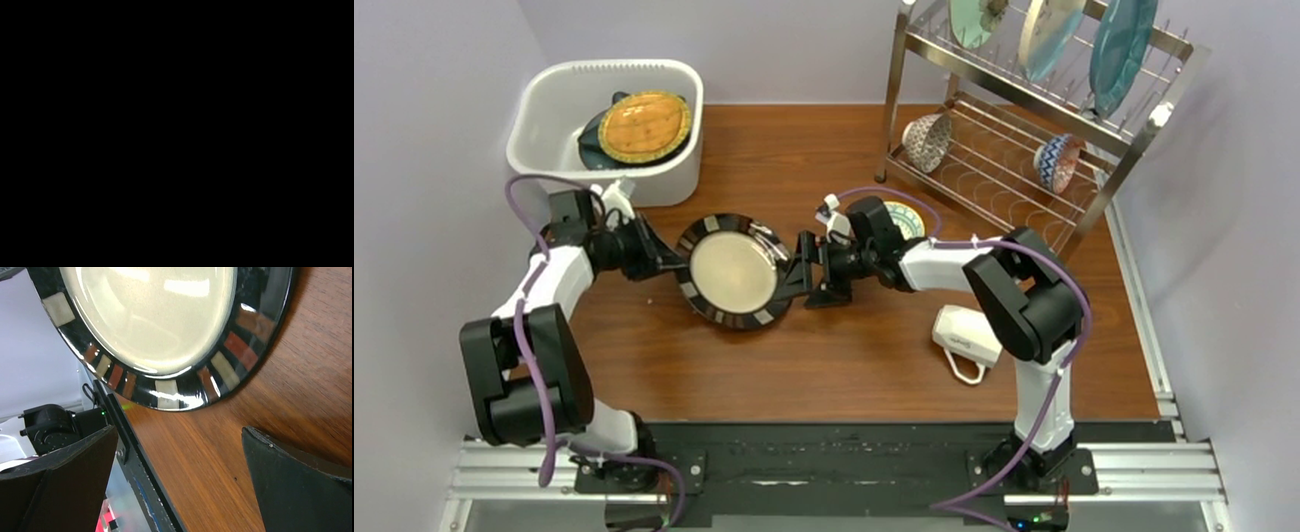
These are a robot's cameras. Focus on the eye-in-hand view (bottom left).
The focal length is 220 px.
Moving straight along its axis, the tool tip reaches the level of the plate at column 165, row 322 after 0.083 meters.
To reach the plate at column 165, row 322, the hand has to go left.
